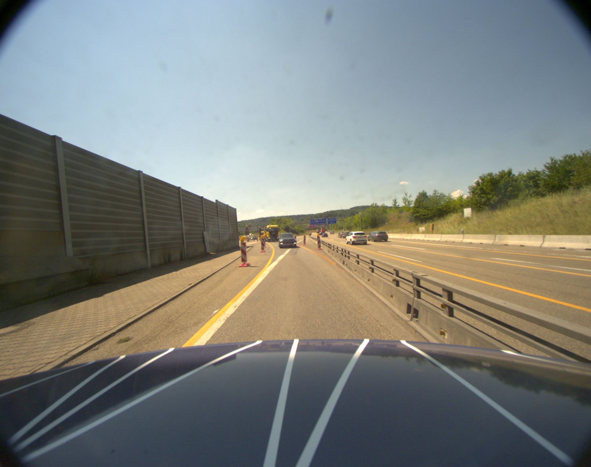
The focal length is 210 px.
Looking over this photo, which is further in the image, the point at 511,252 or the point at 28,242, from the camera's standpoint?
the point at 511,252

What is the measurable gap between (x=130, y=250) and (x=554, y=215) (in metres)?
30.5

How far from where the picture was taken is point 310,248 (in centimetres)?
2293

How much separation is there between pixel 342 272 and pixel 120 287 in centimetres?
842

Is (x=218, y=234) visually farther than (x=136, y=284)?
Yes

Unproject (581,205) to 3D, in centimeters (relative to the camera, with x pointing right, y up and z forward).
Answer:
(2249, 236, 1638)

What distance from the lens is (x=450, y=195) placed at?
2118 inches

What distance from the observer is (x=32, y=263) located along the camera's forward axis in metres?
6.27

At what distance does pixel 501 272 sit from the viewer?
758 centimetres

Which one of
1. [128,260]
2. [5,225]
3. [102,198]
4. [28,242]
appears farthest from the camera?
[128,260]

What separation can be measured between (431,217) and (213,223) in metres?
59.2

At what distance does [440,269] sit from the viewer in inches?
338

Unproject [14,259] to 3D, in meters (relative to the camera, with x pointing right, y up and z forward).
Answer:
(-8.06, -0.68, 5.92)

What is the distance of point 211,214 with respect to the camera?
21.3m

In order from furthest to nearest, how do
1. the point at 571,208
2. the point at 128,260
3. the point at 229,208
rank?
the point at 229,208 > the point at 571,208 > the point at 128,260

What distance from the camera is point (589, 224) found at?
13.2 m

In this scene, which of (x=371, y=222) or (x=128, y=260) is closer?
(x=128, y=260)

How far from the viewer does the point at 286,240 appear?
23.0 m

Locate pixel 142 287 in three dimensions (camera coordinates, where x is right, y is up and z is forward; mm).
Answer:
(-5518, -1848, 7414)

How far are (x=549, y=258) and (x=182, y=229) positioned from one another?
870 inches

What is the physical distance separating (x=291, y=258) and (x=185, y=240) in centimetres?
827

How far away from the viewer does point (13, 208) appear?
19.8ft

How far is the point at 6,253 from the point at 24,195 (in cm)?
183
